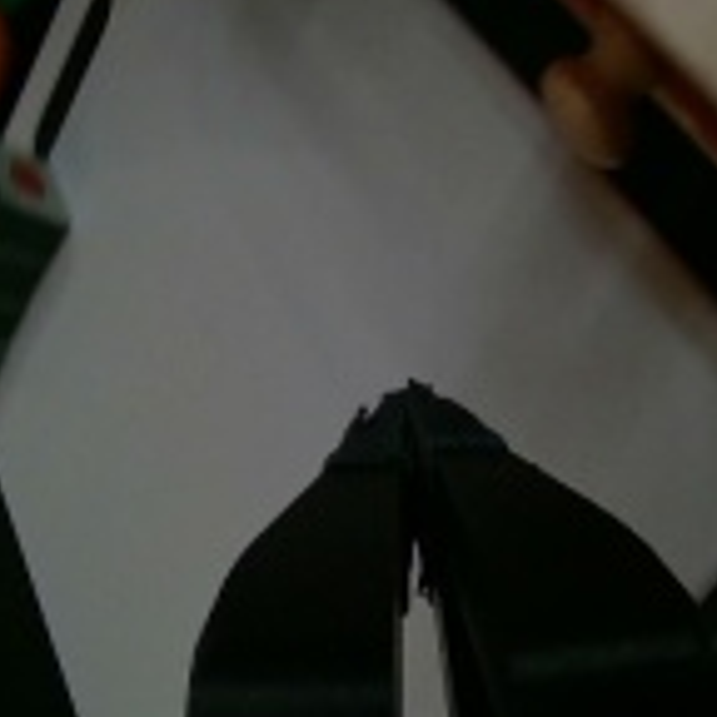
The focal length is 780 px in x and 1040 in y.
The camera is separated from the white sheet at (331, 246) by 0.311 meters.
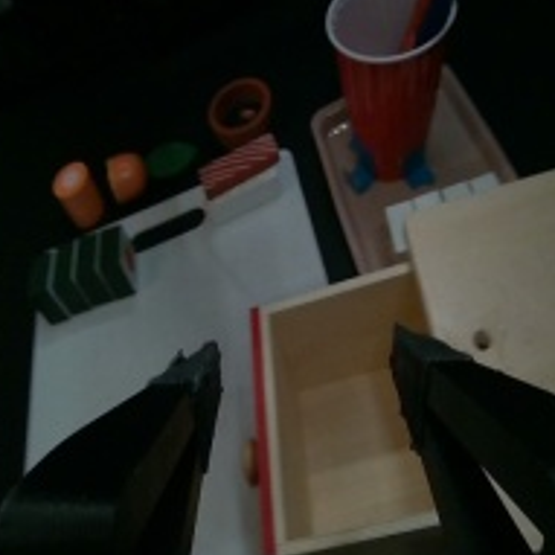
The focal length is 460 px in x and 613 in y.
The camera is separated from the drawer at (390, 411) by 0.349 meters.
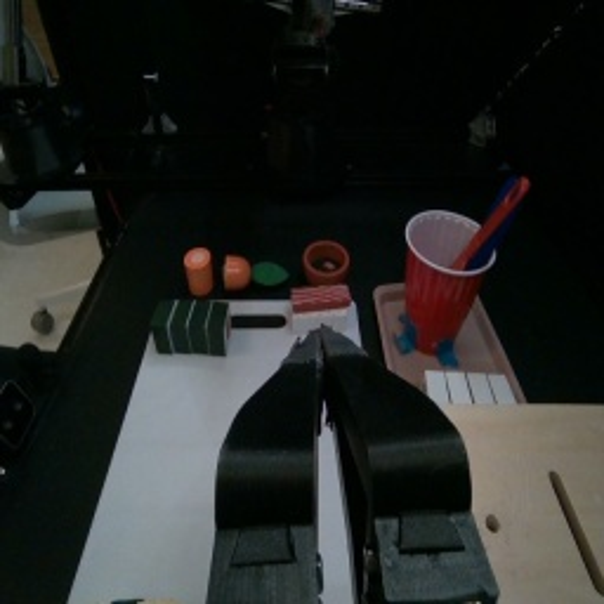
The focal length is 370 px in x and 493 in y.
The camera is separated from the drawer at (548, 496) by 0.259 meters.
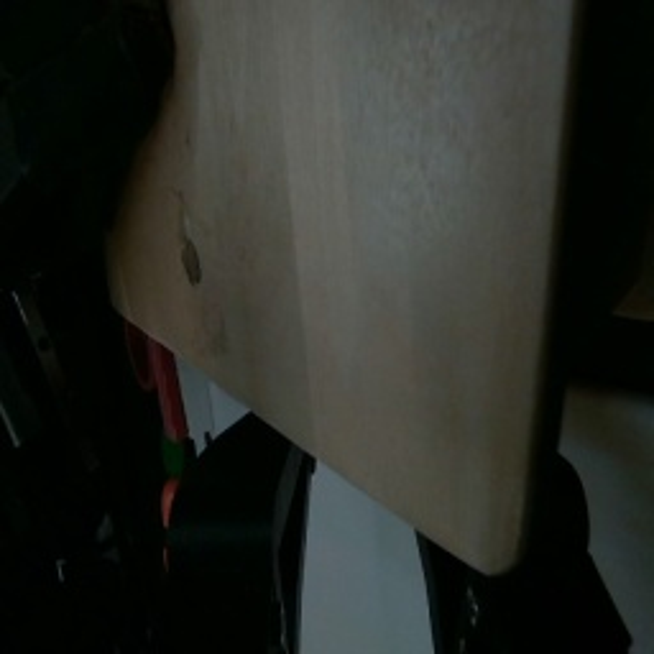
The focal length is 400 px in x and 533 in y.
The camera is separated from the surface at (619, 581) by 0.150 meters.
